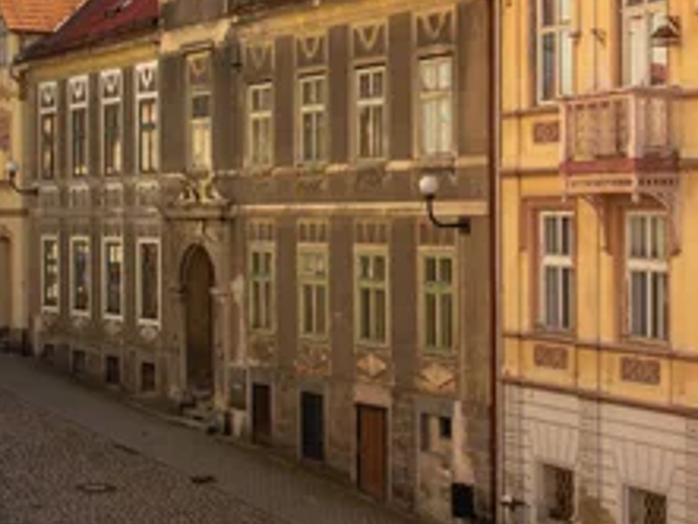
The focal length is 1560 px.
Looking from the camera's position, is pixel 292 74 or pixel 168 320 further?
pixel 168 320

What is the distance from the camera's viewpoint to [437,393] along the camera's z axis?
82.6ft

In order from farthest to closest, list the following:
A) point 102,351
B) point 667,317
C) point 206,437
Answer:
point 102,351 → point 206,437 → point 667,317

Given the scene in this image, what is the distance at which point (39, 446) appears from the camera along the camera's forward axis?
30928mm

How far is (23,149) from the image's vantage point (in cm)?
4229

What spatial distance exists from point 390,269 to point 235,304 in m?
5.84

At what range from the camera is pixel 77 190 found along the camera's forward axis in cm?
3913

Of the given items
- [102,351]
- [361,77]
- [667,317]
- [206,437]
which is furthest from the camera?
[102,351]

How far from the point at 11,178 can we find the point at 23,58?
11.9 feet

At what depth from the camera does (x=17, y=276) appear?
43.3 metres

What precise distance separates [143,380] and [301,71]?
1025 cm

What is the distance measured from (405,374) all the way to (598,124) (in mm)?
7715

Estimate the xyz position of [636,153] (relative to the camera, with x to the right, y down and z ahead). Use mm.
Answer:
(3494, -1317, 18773)

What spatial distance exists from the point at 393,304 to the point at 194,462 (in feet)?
19.6

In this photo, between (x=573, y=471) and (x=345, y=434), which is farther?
(x=345, y=434)

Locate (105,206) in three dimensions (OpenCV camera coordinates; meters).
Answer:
(-5.74, -1.34, 37.61)

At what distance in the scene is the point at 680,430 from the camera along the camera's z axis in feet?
63.9

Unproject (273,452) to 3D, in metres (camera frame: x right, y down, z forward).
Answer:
(-1.41, 3.60, 30.29)

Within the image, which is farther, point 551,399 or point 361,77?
point 361,77

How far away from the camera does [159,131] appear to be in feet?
113

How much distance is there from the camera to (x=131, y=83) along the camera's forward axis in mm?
36091

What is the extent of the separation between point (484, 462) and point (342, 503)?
3748mm

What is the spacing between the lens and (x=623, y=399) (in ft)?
67.4
